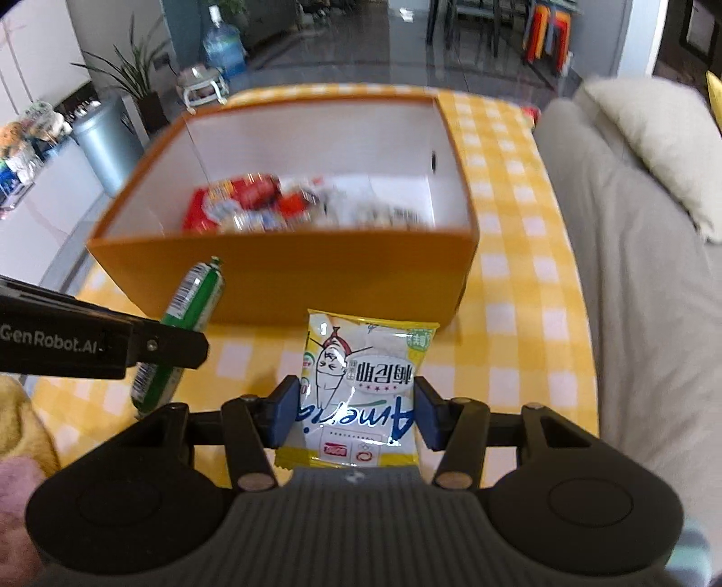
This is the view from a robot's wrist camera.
Comparing the surface at column 195, row 313 with the surface at column 471, row 286, the nearer to the camera is the surface at column 195, row 313.
The camera sees the surface at column 340, row 63 at a depth of 1.857m.
Comparing the surface at column 442, row 241 with the surface at column 254, row 45, the object at greater depth is the surface at column 254, row 45.
The depth of the surface at column 68, row 338 is 0.068m.
The scene depth at the surface at column 349, row 275 is 0.223m.
Going straight from the surface at column 340, row 63 to the surface at column 471, row 286 covers 2.243m.
The straight-line distance between the surface at column 442, row 241 and the surface at column 195, row 313 is 0.142m.
